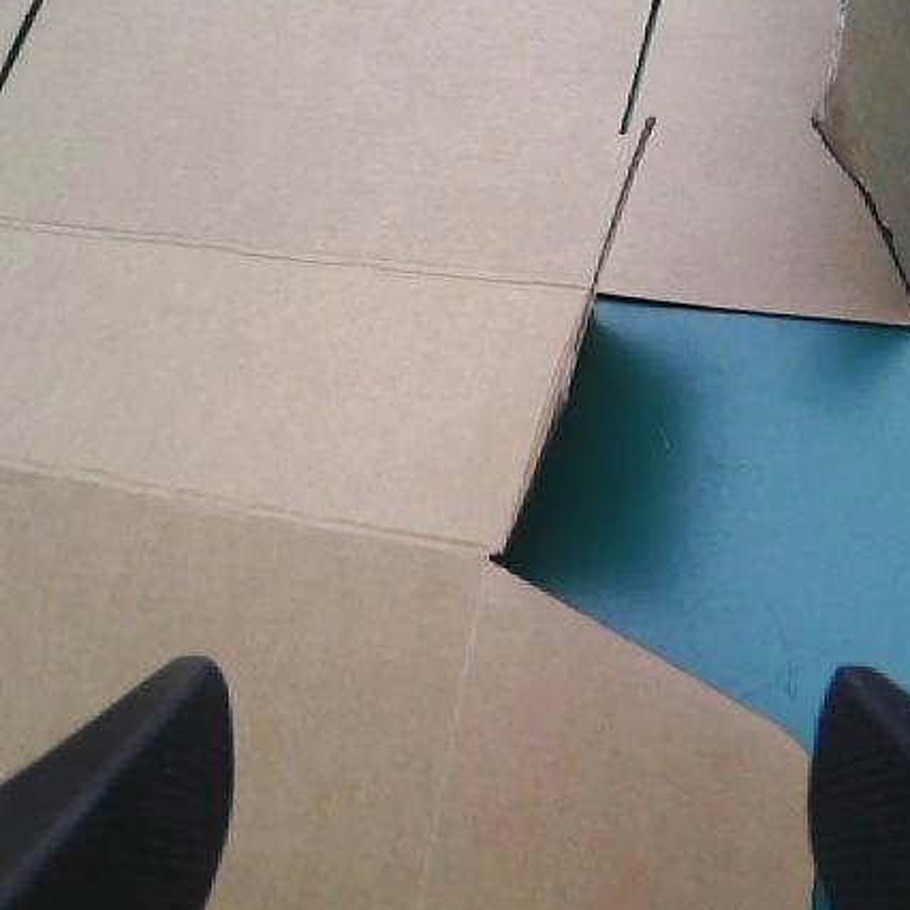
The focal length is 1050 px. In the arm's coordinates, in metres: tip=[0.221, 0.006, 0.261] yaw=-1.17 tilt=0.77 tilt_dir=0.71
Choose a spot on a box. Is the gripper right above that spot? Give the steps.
Box: at (259, 404)
Spot straight below the gripper: (697, 813)
Error right in the picture: about -0.142 m
Error up in the picture: about 0.131 m
Picture right, in the arm's axes = (cos(yaw), sin(yaw)) = (cos(-1.17), sin(-1.17)) = (0.390, -0.921)
Picture up, in the arm's axes = (-sin(yaw), cos(yaw)) = (0.921, 0.390)
Move = error right * picture right + error up * picture up = -0.142 * (0.390, -0.921) + 0.131 * (0.921, 0.390) = (0.065, 0.182) m
Goal = tip + move = (0.221, 0.006) + (0.065, 0.182) = (0.286, 0.188) m
Length of the move = sqrt(0.065^2 + 0.182^2) = 0.193 m
Lined up (within 0.02 m)? 0.193 >= 0.02, so no
